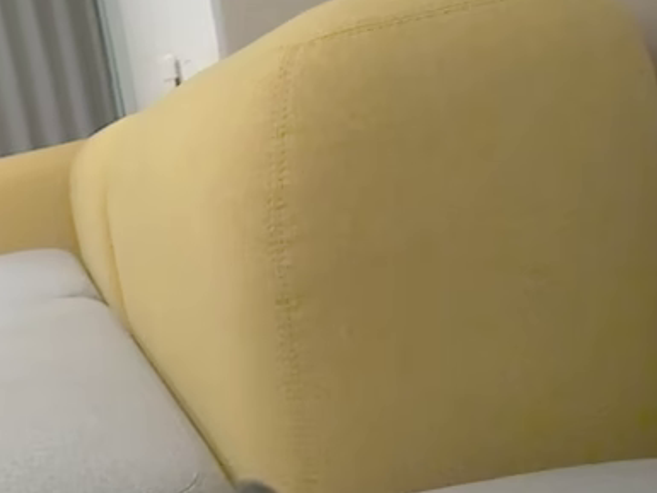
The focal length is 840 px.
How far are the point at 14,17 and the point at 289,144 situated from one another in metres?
3.39

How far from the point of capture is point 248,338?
0.68 metres

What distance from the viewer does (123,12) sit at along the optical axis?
3.15m

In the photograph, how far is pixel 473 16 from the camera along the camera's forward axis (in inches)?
26.49

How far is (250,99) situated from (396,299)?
18.2cm

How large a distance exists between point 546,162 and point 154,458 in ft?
1.23

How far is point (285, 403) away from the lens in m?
0.66

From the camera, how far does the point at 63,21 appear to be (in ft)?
12.17

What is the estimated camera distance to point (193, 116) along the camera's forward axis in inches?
33.79

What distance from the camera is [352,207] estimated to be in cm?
63.4

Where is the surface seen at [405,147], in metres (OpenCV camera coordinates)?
(0.047, -0.063, 0.641)

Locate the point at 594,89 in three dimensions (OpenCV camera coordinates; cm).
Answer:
(16.8, -9.9, 68.3)

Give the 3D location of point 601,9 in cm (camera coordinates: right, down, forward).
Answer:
(17.3, -15.3, 70.0)

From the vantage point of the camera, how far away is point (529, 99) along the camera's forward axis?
0.67 m

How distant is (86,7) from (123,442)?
130.67 inches

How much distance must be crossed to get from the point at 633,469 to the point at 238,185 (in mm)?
323

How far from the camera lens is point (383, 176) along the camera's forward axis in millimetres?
638

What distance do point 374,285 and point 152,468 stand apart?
0.814 feet
